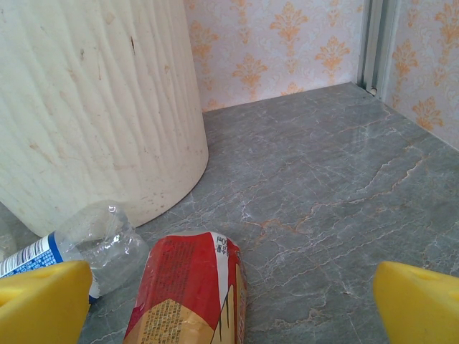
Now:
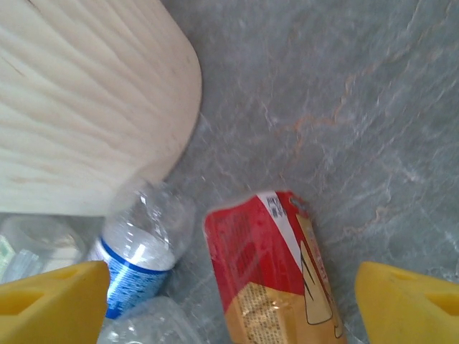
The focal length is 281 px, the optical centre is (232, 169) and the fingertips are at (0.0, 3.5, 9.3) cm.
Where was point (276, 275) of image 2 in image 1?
[196, 298]
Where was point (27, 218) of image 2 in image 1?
out of view
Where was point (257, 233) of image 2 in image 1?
[196, 259]
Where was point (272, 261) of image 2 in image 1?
[199, 285]
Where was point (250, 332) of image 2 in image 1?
out of view
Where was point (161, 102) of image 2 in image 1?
[168, 160]
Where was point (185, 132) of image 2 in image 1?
[172, 198]
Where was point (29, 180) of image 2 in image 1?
[39, 150]
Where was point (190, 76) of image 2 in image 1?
[197, 161]
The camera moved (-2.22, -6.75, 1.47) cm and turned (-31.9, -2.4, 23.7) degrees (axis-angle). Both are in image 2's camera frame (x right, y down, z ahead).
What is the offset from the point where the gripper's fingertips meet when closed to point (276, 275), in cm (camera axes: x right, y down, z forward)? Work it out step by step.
In image 1: (196, 298)
Lens distortion: small
Without the rotation = (196, 298) rotated by (31.9, 2.4, -23.7) degrees = (230, 138)
Parallax in y = 138 - 275 = -137 px
Pixels from centre = 138 - 169 = -31 px
Depth = (focal length * move down - pixels from centre * move ahead) / parallax = (281 * (-6.75) - (-31) * 1.47) / (-137) = (-1896.75 - (-45.57)) / (-137) = -1851.18 / (-137) = 13.5 cm
Right of the camera = (x - centre x) * depth / focal length = (276 - 232) * 13.5 / 281 = 2.1 cm
Down from the camera = (y - centre y) * depth / focal length = (275 - 169) * 13.5 / 281 = 5.1 cm
Offset = (right, down, depth) - fingertips = (2.1, 5.1, 13.5) - (0.0, 3.5, 9.3) = (2.1, 1.6, 4.2) cm
Would the fingertips close on that exact spot? no
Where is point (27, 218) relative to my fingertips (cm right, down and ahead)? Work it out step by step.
In image 1: out of view, so can't triangulate
Depth ≈ 25.1 cm
Right of the camera ≈ -18.5 cm
Down from the camera ≈ 4.4 cm
Offset = (right, down, depth) - fingertips = (-18.5, 4.4, 25.1) - (0.0, 3.5, 9.3) = (-18.5, 0.9, 15.8) cm
Would the fingertips close on that exact spot? no
